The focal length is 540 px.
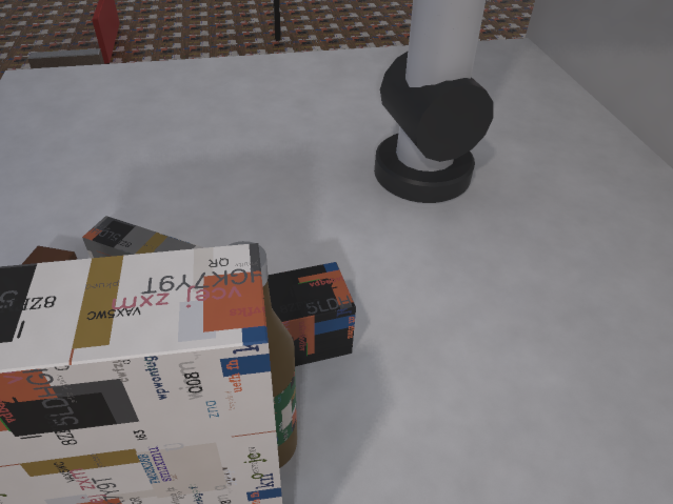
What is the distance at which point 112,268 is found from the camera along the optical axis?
22.7cm

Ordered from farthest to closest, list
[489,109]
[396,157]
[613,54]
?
[613,54] → [396,157] → [489,109]

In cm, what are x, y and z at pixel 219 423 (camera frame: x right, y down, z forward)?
(-5.2, 7.6, 23.7)

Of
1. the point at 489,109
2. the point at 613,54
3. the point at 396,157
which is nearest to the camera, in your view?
the point at 489,109

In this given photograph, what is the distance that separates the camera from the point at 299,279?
529 millimetres

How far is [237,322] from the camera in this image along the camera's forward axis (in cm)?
20.8

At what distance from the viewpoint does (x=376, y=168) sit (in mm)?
766

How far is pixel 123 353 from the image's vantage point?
0.644 ft

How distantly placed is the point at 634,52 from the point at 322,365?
72.4cm

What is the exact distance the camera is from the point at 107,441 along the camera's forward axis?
0.232 meters

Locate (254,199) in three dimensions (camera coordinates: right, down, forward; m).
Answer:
(-0.113, -0.072, 0.737)

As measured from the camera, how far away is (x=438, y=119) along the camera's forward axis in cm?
65.7

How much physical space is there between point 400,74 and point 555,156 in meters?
0.299

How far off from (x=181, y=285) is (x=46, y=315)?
5.3 cm

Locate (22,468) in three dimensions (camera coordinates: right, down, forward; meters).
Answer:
(-0.141, 0.097, 0.236)

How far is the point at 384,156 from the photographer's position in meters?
0.760

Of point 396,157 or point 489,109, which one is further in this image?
point 396,157

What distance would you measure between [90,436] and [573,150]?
0.814m

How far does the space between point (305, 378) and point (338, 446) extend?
0.077 metres

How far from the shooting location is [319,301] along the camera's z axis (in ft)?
1.670

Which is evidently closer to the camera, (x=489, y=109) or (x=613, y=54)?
(x=489, y=109)

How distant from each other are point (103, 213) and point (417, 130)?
0.422m
